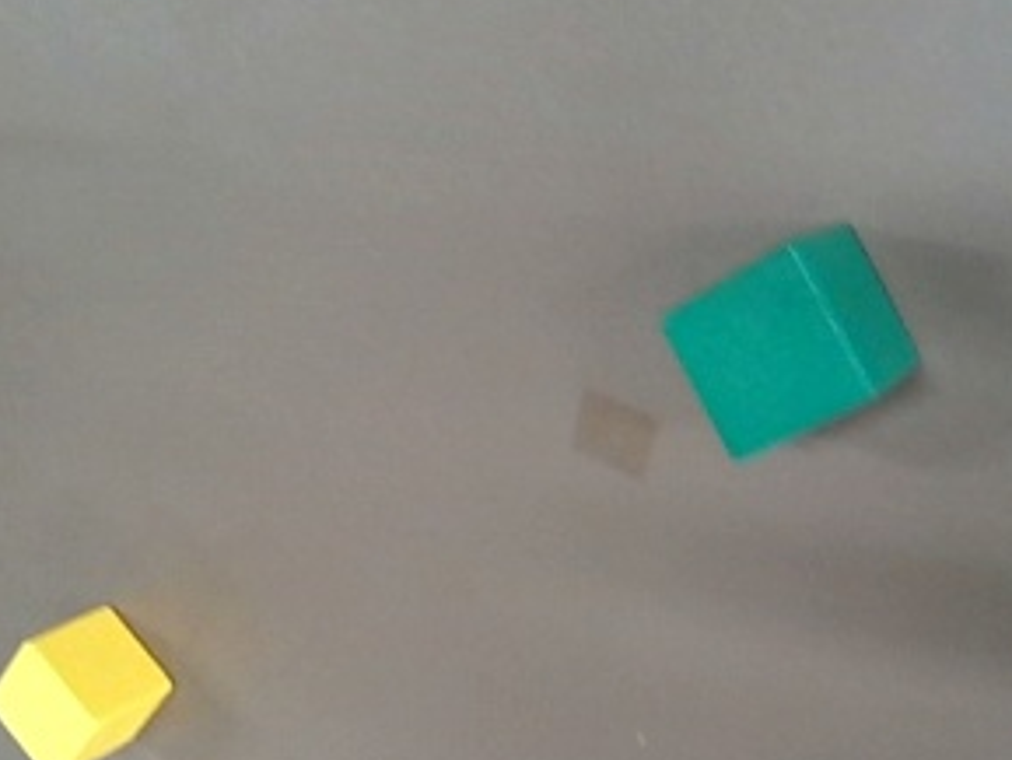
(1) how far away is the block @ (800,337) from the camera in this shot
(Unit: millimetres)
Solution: 376 mm
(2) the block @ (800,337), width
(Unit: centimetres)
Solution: 6.5 cm
